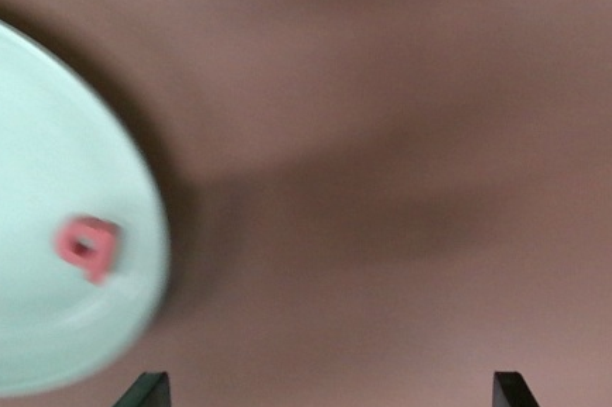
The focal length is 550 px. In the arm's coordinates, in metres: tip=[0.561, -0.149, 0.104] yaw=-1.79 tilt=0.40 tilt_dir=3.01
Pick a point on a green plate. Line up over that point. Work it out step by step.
Green plate: at (27, 302)
Going straight down, the gripper lands at: (336, 201)
Error right in the picture ≈ -0.156 m
Error up in the picture ≈ -0.046 m
Picture right, in the arm's axes = (cos(yaw), sin(yaw)) = (cos(-1.79), sin(-1.79)) = (-0.217, -0.976)
Picture up, in the arm's axes = (-sin(yaw), cos(yaw)) = (0.976, -0.217)
Move = error right · picture right + error up · picture up = -0.156 · (-0.217, -0.976) + (-0.046) · (0.976, -0.217) = (-0.011, 0.162) m
Target = tip + move = (0.561, -0.149) + (-0.011, 0.162) = (0.550, 0.013) m
Length of the move = √((-0.011)² + 0.162²) = 0.162 m
Lined up already (within 0.02 m)? 0.162 ≥ 0.02, so no
